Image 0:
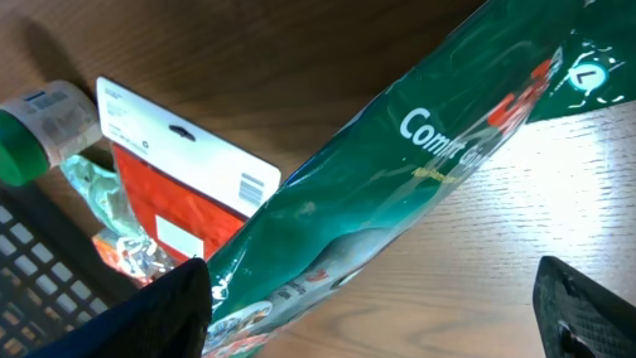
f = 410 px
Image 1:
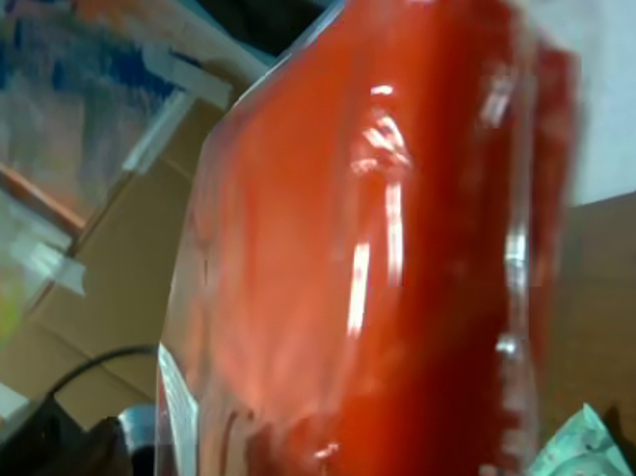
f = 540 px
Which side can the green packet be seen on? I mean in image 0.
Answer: right
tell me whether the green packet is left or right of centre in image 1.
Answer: right
